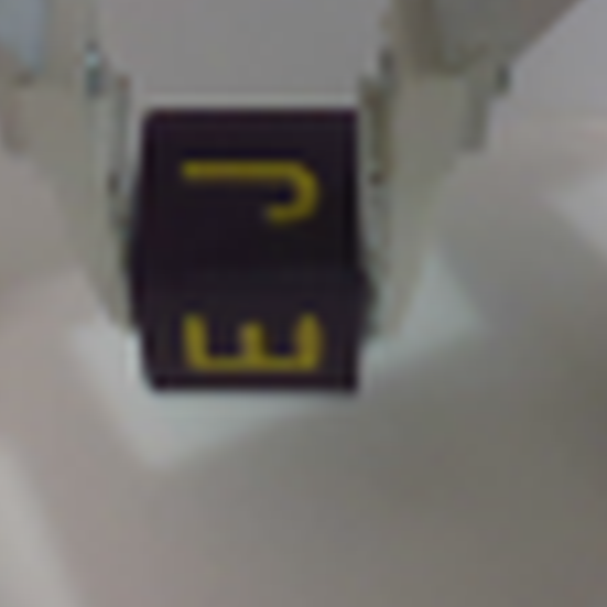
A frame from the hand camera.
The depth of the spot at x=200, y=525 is 26 cm.
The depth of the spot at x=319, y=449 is 27 cm.
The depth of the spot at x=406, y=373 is 28 cm.
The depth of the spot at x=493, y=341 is 28 cm.
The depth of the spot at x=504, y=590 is 25 cm.
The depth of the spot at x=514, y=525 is 26 cm.
